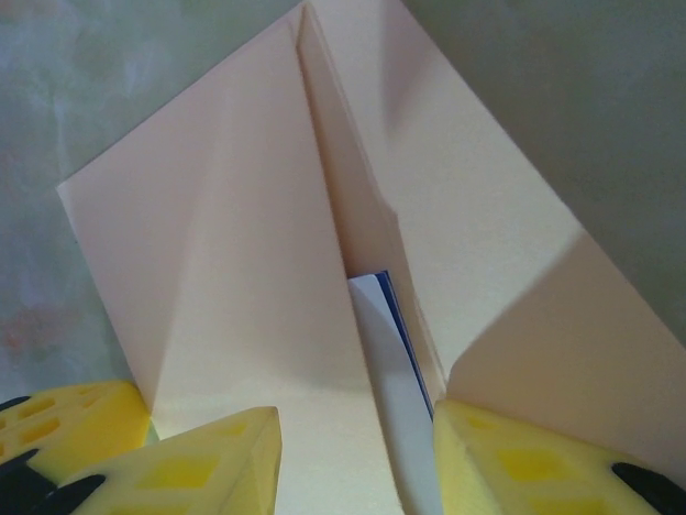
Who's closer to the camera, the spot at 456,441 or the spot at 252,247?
The spot at 456,441.
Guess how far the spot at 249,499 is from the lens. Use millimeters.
70 mm.
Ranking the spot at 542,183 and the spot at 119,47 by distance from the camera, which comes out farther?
The spot at 119,47.
